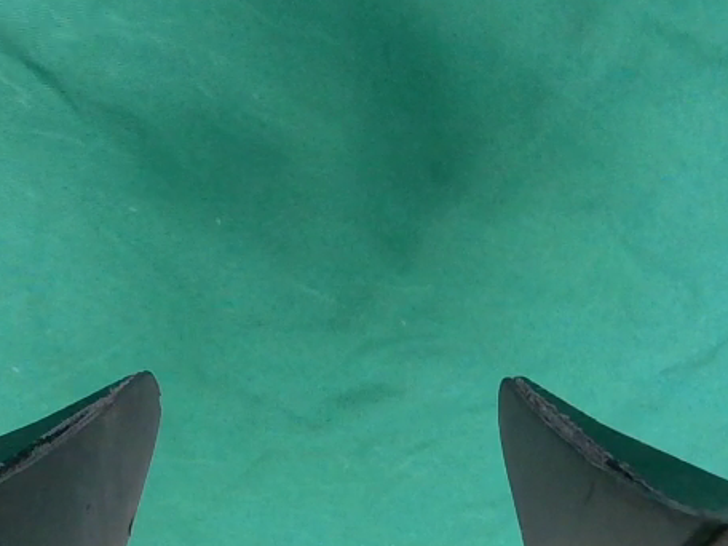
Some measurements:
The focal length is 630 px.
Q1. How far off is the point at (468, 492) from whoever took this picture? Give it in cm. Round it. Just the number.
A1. 26

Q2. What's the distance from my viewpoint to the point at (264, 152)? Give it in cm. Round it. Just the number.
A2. 18

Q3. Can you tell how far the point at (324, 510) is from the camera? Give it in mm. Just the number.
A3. 265

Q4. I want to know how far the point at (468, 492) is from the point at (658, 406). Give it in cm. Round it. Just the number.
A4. 8

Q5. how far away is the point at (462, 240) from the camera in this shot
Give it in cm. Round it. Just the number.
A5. 20

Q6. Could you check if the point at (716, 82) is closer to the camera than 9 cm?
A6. No.

